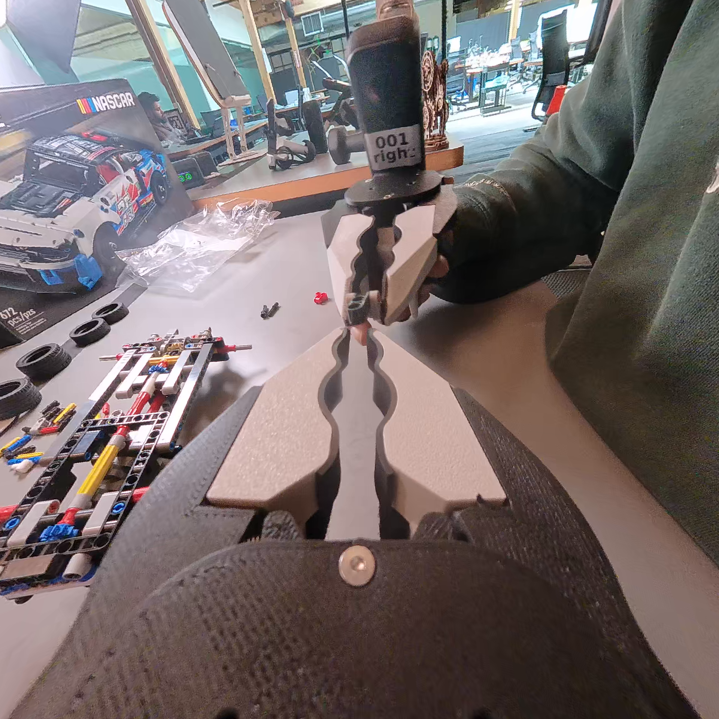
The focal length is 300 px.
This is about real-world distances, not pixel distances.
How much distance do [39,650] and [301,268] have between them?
421mm

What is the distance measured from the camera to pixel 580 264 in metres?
0.323

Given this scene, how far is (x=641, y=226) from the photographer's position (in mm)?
181

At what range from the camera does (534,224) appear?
299 mm

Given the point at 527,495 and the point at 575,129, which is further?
the point at 575,129

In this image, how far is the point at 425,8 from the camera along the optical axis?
428.9cm

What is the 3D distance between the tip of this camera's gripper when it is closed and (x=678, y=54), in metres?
0.221

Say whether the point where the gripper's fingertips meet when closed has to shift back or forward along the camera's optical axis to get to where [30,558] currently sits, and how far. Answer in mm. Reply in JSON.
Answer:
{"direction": "back", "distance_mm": 18}

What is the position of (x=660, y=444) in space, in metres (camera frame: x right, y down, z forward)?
(0.158, 0.045, 0.158)

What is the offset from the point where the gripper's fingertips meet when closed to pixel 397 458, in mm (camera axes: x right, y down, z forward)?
(9, 38, -80)

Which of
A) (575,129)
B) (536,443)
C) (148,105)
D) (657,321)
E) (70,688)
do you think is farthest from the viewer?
(148,105)

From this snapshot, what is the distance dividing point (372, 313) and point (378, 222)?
0.109 meters

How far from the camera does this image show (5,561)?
0.135 metres

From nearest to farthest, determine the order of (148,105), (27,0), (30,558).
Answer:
1. (30,558)
2. (27,0)
3. (148,105)

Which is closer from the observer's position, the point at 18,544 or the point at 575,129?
the point at 18,544

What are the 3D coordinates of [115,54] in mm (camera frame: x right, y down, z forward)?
(-3209, -4011, 3967)

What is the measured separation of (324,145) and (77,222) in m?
0.619

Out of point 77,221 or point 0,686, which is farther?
point 77,221

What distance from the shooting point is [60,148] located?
442 mm

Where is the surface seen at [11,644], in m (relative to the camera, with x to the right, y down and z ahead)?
(-0.188, 0.154, 0.163)

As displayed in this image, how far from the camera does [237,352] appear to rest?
326 mm

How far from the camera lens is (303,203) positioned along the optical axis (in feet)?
2.151

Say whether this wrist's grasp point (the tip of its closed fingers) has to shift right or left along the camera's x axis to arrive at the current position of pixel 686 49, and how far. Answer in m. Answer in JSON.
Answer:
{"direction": "right", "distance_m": 0.167}

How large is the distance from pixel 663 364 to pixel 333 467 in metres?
0.191

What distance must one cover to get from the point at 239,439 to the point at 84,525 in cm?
14.9

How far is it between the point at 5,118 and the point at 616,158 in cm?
70.4

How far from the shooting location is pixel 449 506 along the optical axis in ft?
0.208
